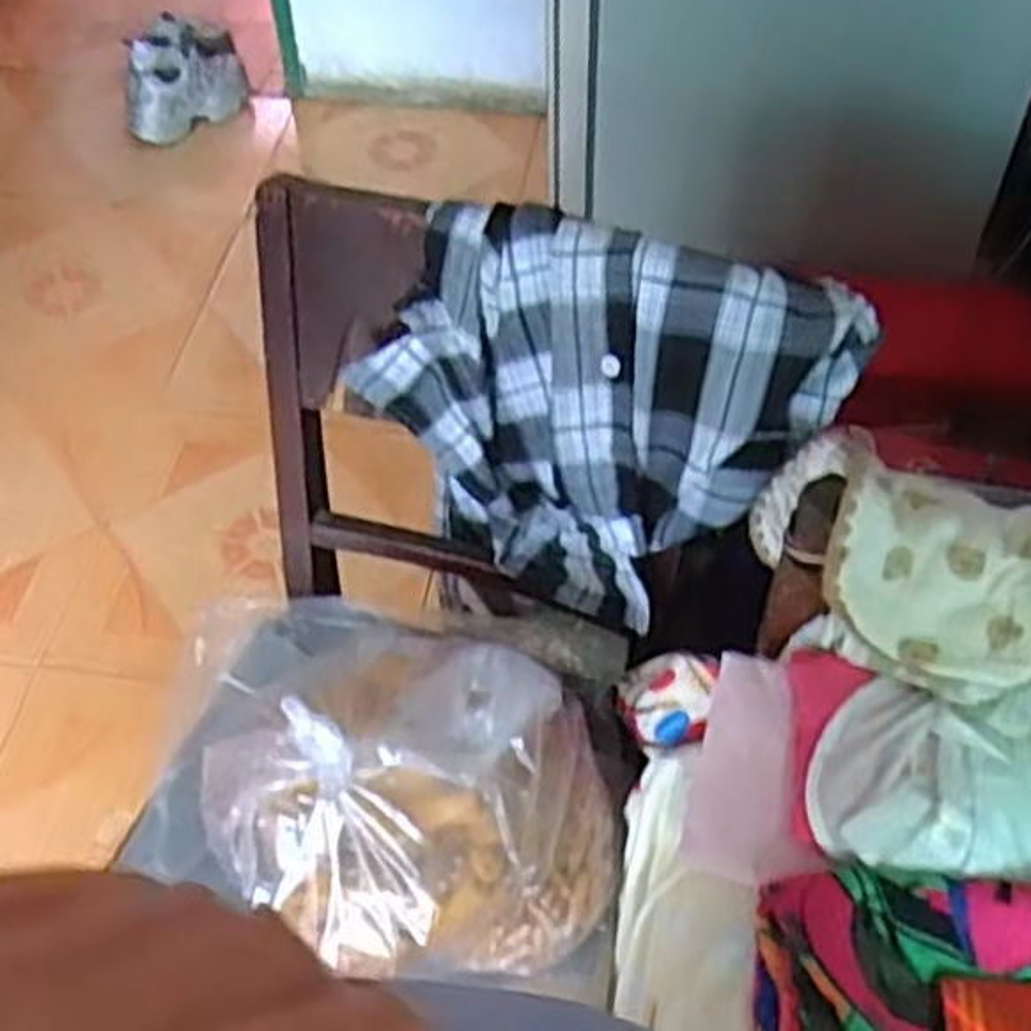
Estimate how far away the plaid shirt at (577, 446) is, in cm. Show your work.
Opposite edges: (424, 216), (821, 434)
Actual size ≈ 33.8 cm
Apparent size = √((821 − 424)² + (434 − 216)²) = 453 px
Focal length ≈ 1170 px
Distance = focal length × actual size / apparent size = 1170 × 33.8 / 453 = 87.3 cm
